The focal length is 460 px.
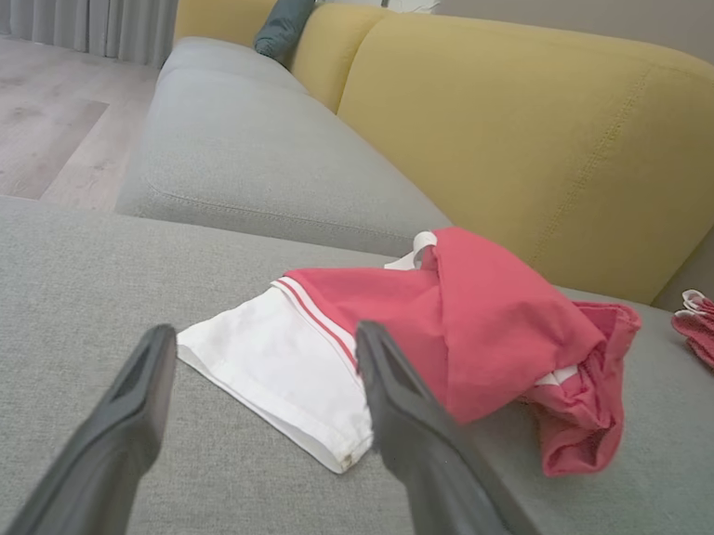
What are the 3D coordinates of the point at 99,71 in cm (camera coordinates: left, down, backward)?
(160.2, -125.7, -266.4)

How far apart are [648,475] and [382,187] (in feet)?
1.948

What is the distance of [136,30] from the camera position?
3.167 metres

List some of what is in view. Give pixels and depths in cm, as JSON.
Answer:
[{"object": "garment", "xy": [458, 332], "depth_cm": 26.4}]

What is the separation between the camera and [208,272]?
1.181 ft

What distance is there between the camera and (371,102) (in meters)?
1.397

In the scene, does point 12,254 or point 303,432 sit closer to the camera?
point 303,432

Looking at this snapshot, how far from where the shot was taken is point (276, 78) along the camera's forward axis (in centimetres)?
170.0

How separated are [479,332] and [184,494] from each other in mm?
177

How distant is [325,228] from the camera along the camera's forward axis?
0.673 meters

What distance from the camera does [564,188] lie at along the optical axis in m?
0.731

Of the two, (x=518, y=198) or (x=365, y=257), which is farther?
(x=518, y=198)

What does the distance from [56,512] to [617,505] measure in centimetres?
32.9

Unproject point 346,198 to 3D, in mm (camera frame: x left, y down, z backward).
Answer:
(19, -108, -729)

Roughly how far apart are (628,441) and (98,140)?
182.3 cm

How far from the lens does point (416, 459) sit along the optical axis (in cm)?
7.8

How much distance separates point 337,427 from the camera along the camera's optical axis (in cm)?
25.6

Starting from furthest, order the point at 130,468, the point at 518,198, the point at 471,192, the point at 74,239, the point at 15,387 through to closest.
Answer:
the point at 471,192 → the point at 518,198 → the point at 74,239 → the point at 15,387 → the point at 130,468
